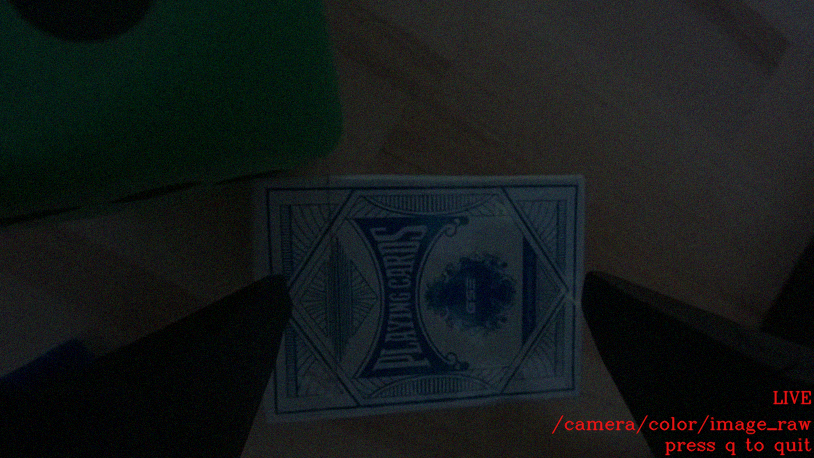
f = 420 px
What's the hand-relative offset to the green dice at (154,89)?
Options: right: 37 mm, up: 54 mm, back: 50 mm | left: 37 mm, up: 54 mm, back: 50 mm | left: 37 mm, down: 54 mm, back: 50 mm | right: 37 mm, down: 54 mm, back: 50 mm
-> left: 37 mm, up: 54 mm, back: 50 mm
